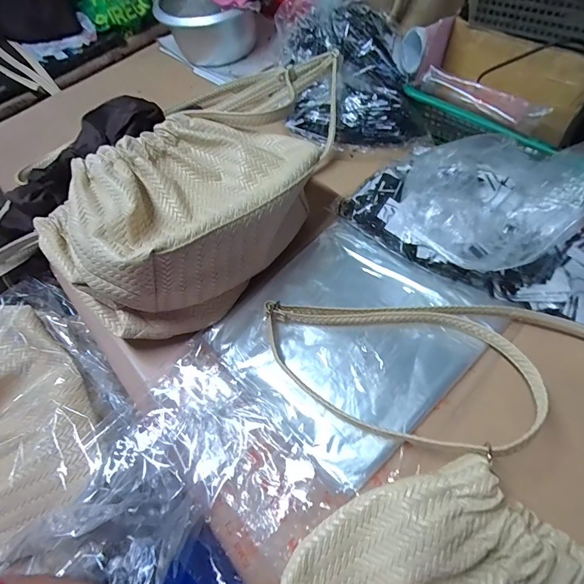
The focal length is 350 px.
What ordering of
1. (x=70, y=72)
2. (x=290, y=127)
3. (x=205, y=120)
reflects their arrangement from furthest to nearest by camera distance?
1. (x=70, y=72)
2. (x=290, y=127)
3. (x=205, y=120)

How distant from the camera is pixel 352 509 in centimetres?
29.3

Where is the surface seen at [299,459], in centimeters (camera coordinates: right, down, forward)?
(0.7, 16.2, 33.3)

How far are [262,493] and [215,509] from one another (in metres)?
0.05

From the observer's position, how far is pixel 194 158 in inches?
17.73

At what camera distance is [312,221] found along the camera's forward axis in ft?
1.58

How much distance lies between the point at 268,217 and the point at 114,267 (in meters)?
0.15

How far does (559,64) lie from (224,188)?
42.6 cm

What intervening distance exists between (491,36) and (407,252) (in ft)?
0.99

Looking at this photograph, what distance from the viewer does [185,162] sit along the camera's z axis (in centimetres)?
44.3

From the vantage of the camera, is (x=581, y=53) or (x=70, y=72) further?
(x=70, y=72)

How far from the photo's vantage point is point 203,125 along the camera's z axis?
0.47 m

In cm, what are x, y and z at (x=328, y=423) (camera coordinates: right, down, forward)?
(3.8, 13.6, 35.5)

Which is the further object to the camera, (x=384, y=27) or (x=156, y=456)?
(x=384, y=27)

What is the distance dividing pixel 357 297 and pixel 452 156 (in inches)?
7.25

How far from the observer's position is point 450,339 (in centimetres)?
39.1

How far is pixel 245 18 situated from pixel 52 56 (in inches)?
23.07

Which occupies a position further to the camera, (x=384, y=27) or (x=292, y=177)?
(x=384, y=27)

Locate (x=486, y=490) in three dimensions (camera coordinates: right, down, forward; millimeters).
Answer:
(150, 153, 267)

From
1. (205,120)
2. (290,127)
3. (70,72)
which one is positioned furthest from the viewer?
(70,72)

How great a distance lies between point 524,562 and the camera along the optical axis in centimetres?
24.9

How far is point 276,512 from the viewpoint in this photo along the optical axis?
1.026ft

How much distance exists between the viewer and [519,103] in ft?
1.44
